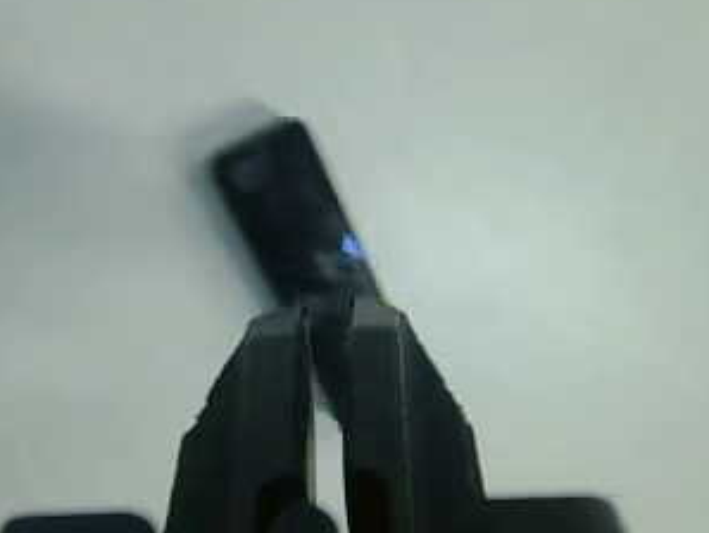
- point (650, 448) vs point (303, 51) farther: point (650, 448)
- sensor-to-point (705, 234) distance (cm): 23
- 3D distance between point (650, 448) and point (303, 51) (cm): 18
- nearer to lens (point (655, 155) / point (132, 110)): point (132, 110)
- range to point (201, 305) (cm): 19
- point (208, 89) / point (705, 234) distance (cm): 16
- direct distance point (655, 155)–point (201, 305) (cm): 14
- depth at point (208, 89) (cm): 18
